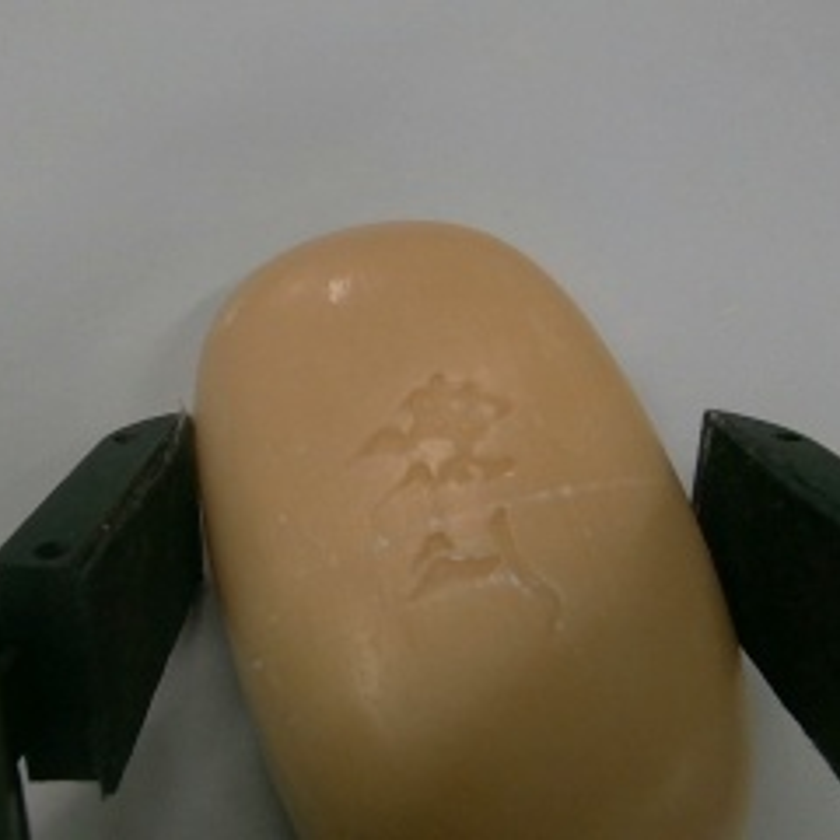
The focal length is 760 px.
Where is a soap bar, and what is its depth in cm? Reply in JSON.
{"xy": [474, 603], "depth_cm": 7.3}
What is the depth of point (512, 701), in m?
0.070
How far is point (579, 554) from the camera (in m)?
0.075
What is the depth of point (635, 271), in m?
0.127
